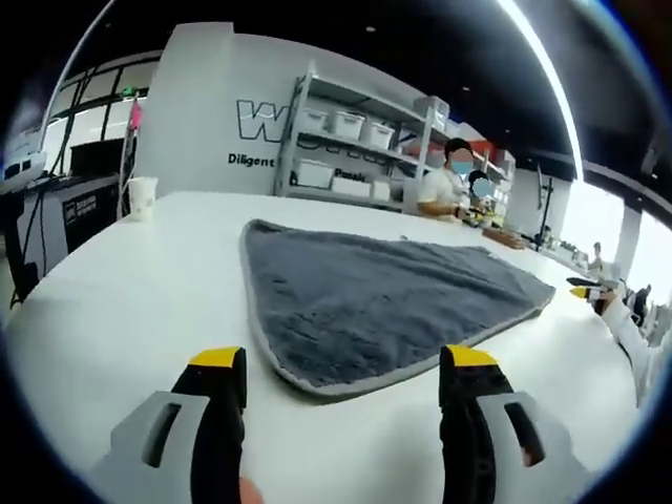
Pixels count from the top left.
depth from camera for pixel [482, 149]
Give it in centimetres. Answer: roughly 381.0 centimetres
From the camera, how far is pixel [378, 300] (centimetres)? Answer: roughly 21.6 centimetres
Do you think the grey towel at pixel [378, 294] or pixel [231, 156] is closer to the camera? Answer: the grey towel at pixel [378, 294]
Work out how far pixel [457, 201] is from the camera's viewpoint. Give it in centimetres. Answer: roughly 144.3 centimetres
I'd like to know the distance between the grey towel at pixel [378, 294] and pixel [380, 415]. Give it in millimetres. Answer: roughly 136 millimetres
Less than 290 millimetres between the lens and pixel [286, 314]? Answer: yes
